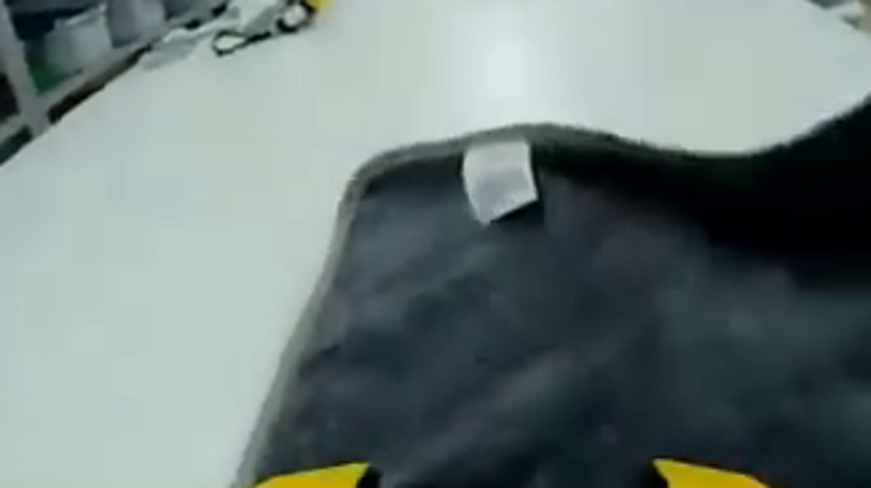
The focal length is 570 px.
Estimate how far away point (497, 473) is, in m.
0.139
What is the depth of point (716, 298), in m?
0.180
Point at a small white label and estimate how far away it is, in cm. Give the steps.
Pixel: (494, 167)
Endpoints: (465, 187), (531, 175)
Apparent size = √((531 - 465)² + (187 - 175)²) = 67 px
Real size ≈ 3.1 cm
Depth = focal length × real size / apparent size = 570 × 3.1 / 67 = 26.4 cm
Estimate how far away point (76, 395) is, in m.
0.198
